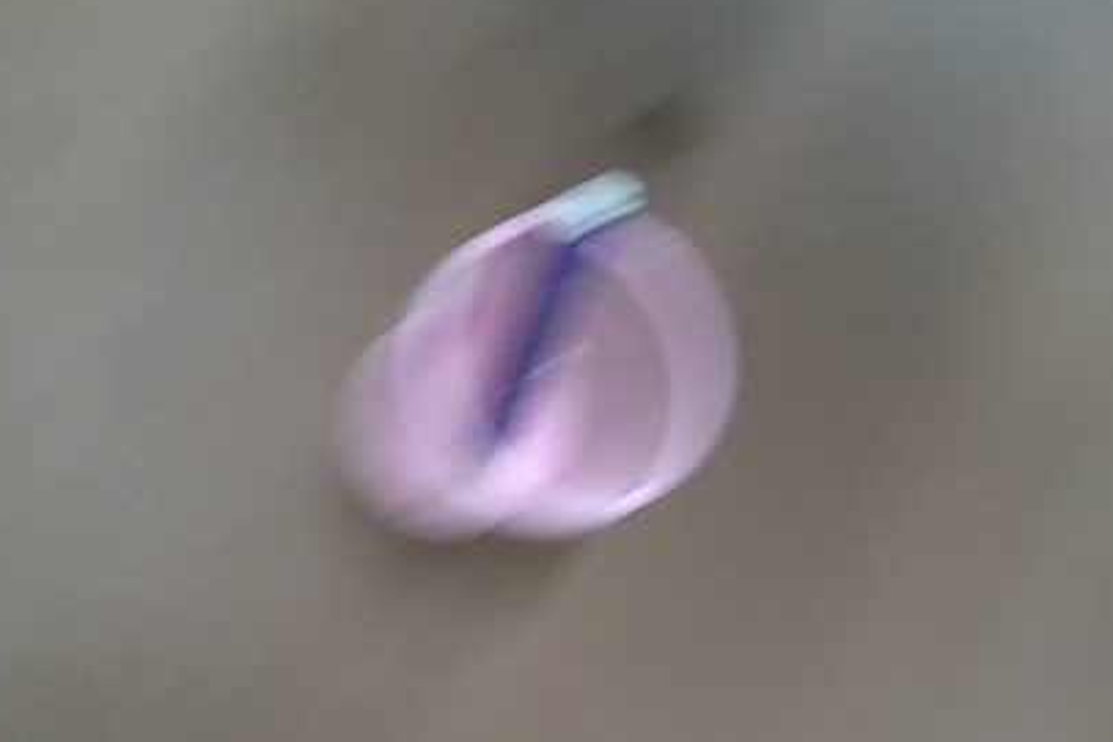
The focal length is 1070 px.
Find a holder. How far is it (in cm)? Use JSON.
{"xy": [605, 402], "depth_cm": 40.4}
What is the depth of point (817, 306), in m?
0.456
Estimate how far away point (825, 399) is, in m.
0.454
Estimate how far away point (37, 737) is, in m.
0.330
